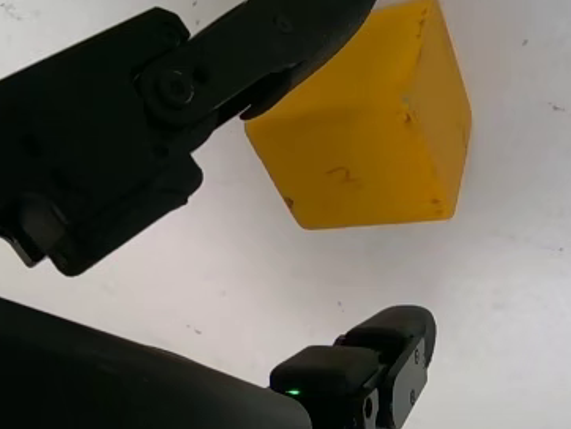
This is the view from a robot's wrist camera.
I'm trying to figure out if the spot at pixel (437, 398) or the spot at pixel (133, 10) is closer to the camera. Which?
Options: the spot at pixel (437, 398) | the spot at pixel (133, 10)
=> the spot at pixel (133, 10)
Camera distance of the spot at pixel (492, 101)?
Options: 8.2 inches | 13.9 inches
=> 8.2 inches
Say the depth of the spot at pixel (464, 218).
Options: 18.7 inches | 9.9 inches
=> 9.9 inches
Depth reading at the spot at pixel (519, 406)?
Options: 8.0 inches | 4.6 inches | 13.9 inches
=> 13.9 inches
From the camera, how far is the spot at pixel (134, 306)?
Options: 15.2 inches | 10.7 inches
=> 15.2 inches
From this vantage point, how far off is the spot at pixel (235, 343)?
Options: 15.2 inches | 25.3 inches | 42.1 inches
=> 15.2 inches
